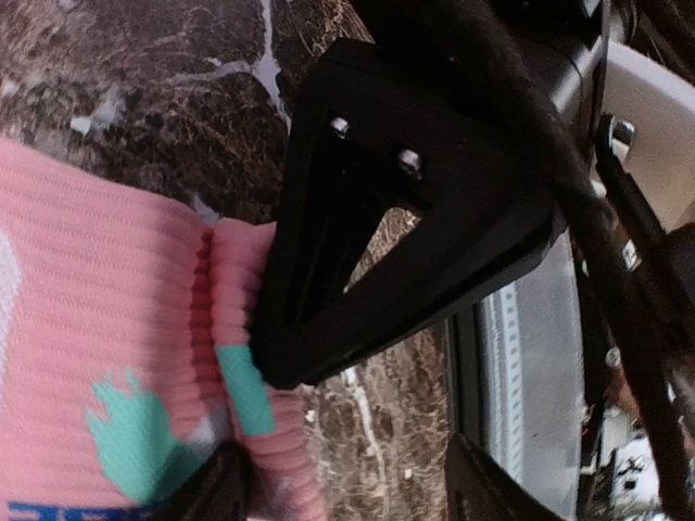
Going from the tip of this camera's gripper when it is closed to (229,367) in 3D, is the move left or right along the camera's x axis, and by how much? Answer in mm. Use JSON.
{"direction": "left", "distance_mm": 30}

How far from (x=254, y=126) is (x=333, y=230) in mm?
54

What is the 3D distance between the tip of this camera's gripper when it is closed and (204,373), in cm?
4.5

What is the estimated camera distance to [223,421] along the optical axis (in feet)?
0.306

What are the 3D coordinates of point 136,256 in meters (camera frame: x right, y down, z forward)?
(-0.050, -0.001, 0.083)

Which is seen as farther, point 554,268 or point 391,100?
point 554,268

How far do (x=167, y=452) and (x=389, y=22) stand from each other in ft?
0.383

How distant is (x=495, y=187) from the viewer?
61mm

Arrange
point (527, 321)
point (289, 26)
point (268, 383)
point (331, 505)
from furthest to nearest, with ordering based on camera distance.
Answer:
point (527, 321) > point (289, 26) > point (331, 505) > point (268, 383)

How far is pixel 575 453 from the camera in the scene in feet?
1.539

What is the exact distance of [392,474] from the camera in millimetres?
146

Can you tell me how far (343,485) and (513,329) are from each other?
20.2cm

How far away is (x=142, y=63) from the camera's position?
94 mm

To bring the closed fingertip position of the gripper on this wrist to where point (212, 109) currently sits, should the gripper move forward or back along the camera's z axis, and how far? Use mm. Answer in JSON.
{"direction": "forward", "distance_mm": 19}

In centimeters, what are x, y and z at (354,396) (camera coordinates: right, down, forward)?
(0.6, 5.2, 13.7)

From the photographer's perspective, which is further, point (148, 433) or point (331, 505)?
point (331, 505)

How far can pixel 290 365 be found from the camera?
0.283ft

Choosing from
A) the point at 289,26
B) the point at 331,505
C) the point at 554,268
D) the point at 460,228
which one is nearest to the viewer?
the point at 460,228

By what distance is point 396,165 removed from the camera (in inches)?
2.98

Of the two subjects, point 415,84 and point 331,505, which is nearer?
point 415,84

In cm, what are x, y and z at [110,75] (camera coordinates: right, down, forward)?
(-6.7, -5.5, 8.6)

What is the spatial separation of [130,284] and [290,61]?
0.113m

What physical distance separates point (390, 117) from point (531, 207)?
34 mm

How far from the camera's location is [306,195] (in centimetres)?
8.8

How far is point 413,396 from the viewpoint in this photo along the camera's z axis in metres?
0.165

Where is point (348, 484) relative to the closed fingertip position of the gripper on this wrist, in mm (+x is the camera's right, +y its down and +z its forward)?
(1, 31, 34)

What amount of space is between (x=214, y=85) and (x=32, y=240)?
0.078 metres
